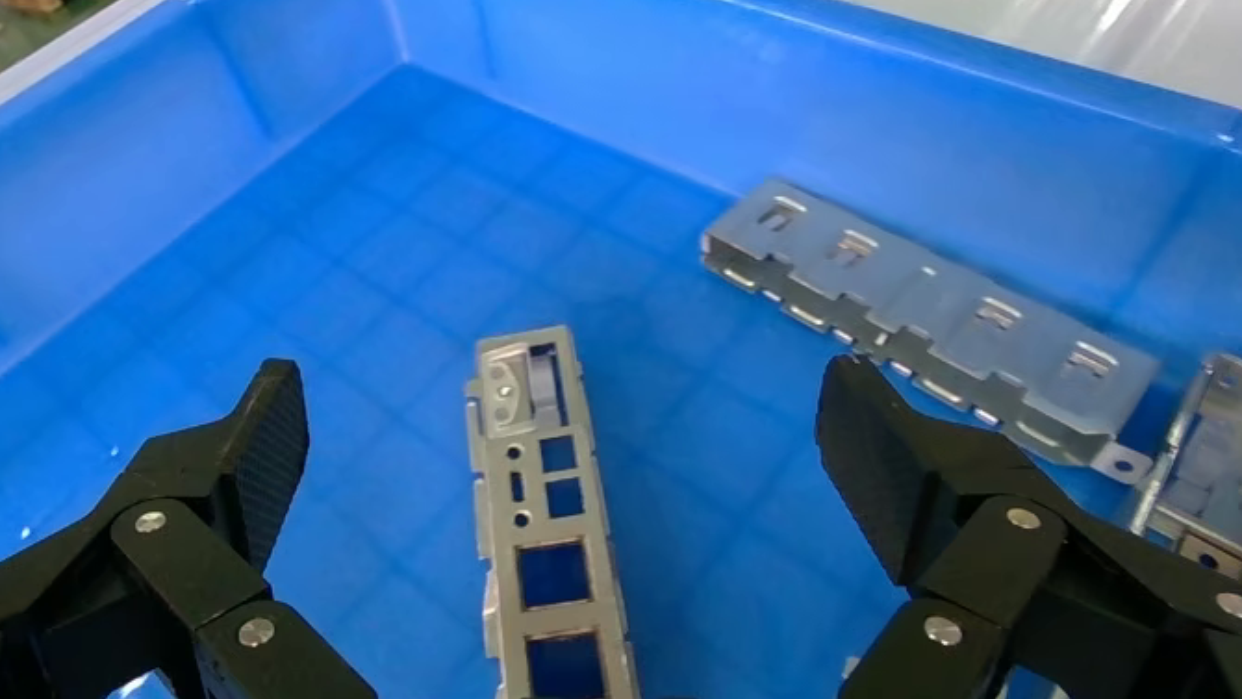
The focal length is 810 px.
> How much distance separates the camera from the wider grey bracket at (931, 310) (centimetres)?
21.2
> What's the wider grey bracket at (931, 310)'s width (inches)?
1.4
